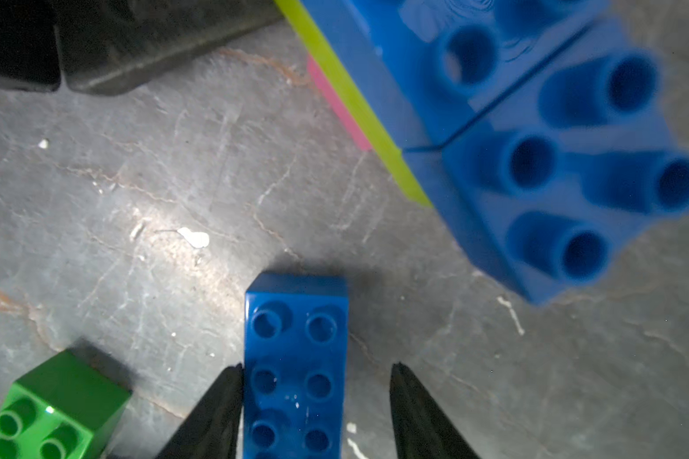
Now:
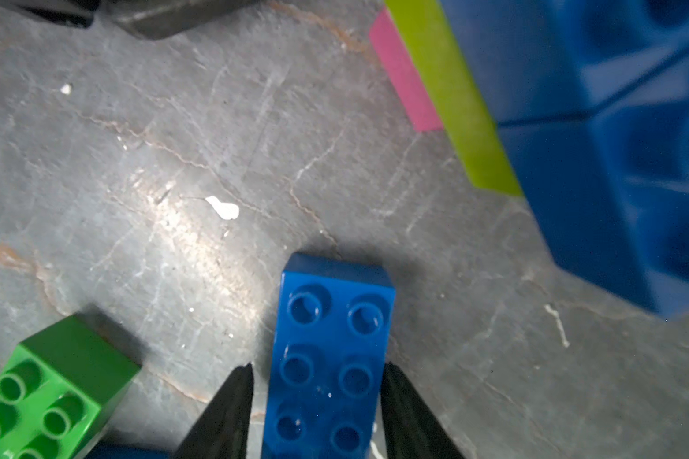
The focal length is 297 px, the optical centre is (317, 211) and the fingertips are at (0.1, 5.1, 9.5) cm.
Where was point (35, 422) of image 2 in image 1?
[33, 454]
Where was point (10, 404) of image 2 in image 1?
[9, 439]
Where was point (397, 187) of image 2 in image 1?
[350, 203]
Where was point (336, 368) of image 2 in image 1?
[300, 375]
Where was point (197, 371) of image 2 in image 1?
[184, 392]
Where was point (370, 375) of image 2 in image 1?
[332, 380]
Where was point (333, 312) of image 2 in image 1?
[293, 324]
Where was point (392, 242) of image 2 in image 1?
[351, 253]
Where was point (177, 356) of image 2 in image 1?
[164, 379]
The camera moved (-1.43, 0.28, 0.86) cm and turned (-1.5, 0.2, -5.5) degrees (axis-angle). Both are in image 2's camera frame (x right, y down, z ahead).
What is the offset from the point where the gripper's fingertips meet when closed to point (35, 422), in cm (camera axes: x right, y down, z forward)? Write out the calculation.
Same point in image 1: (33, 454)
Lens distortion: small, but non-square pixels can throw off triangulation
Depth by eye ≈ 9.2 cm
Right of the camera ≈ -8.8 cm
Down from the camera ≈ 6.1 cm
Offset = (right, down, depth) - fingertips = (-8.8, 6.1, 9.2) - (0.1, 5.1, 9.5) = (-8.9, 1.0, -0.3) cm
If I closed now, would that point be between the fingertips? no
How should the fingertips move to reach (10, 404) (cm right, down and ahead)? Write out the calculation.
Same point in image 1: (9, 439)
Lens distortion: small
With the camera's turn undone = (9, 439) rotated by (1.5, -0.2, 5.5) degrees = (-7, 398)
Disparity in x = -7 - 10 = -17 px
Pixels from centre = -7 - 317 = -324 px
Depth = (focal length × move right - pixels from centre × move ahead) / disparity = (297 × (-1.43) - (-324) × 0.86) / (-17) = (-424.71 - (-278.64)) / (-17) = -146.07 / (-17) = 8.6 cm
Right of the camera ≈ -8.9 cm
Down from the camera ≈ 5.2 cm
Offset = (right, down, depth) - fingertips = (-8.9, 5.2, 8.6) - (0.1, 5.1, 9.5) = (-9.0, 0.1, -0.9) cm
If I closed now, would that point be between the fingertips? no
